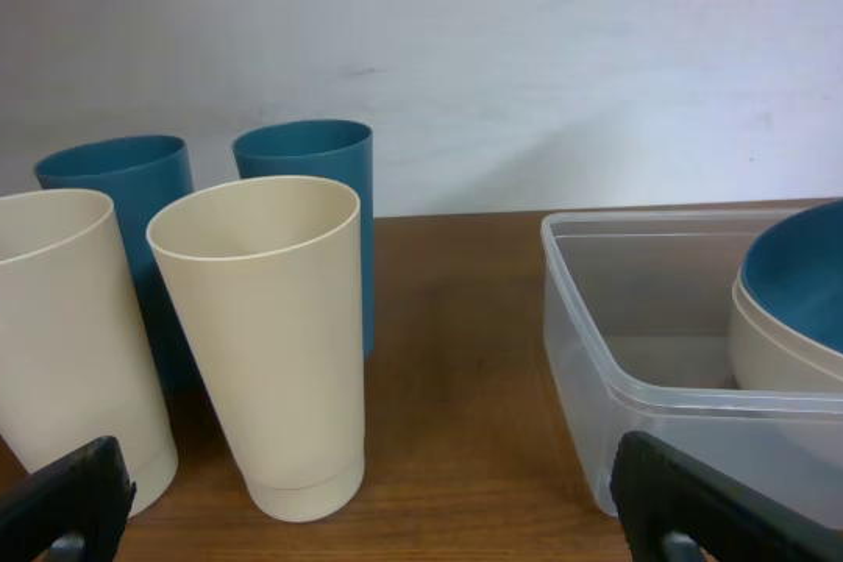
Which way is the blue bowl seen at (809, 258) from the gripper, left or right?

right

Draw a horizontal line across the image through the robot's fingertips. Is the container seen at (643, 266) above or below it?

above

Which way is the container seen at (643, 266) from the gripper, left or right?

right

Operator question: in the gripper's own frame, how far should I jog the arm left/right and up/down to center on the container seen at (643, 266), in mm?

right: 192 mm, then down: 77 mm

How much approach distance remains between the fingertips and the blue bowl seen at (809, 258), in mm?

233 mm

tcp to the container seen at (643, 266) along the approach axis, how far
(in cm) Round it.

26 cm

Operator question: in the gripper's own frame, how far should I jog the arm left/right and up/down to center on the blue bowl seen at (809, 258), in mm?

right: 285 mm, then down: 59 mm

